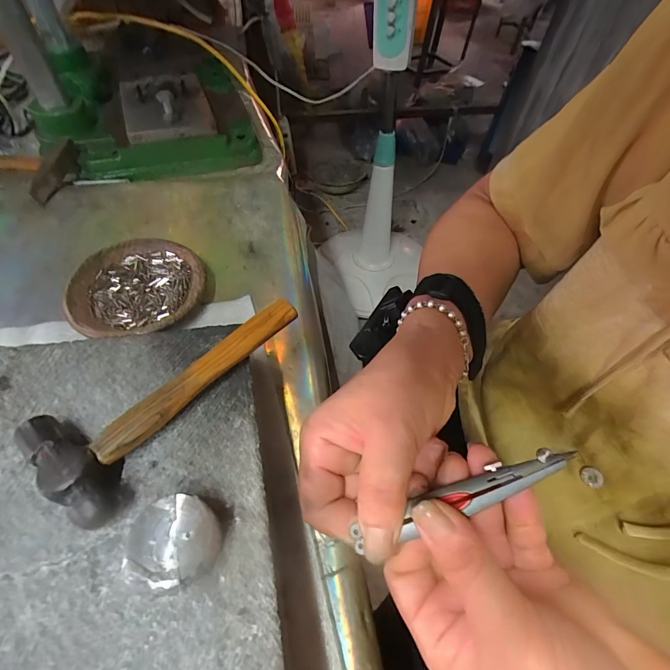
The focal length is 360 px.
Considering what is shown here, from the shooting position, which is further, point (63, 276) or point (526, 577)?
point (63, 276)

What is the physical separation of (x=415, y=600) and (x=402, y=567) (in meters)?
0.01

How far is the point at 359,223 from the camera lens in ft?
4.17

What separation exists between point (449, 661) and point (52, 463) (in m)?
0.19

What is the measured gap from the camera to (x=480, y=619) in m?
0.14

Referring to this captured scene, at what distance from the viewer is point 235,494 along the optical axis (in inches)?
7.10

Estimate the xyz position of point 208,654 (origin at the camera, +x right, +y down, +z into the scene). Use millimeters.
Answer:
(-51, 129, 145)

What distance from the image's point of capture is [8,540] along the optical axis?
163 mm

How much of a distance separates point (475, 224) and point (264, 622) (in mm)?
298

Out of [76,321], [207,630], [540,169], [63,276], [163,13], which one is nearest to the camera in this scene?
[207,630]

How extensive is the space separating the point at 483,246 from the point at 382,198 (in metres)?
0.69

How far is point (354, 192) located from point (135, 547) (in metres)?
1.34

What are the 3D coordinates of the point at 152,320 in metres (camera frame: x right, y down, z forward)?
(-0.150, -0.012, 0.295)

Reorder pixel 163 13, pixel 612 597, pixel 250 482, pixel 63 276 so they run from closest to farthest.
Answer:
1. pixel 250 482
2. pixel 612 597
3. pixel 63 276
4. pixel 163 13

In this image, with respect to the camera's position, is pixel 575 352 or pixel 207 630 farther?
pixel 575 352

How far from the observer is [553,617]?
13.4cm

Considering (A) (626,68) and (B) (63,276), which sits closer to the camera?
(A) (626,68)

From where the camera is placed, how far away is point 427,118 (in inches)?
56.34

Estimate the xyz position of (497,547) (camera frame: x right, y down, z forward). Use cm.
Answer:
(7.8, 10.2, 17.2)

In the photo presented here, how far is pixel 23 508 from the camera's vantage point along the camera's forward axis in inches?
6.72

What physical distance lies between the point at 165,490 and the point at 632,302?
0.27 m

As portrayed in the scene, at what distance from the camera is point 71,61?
53.7cm

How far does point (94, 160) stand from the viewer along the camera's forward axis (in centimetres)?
42.9
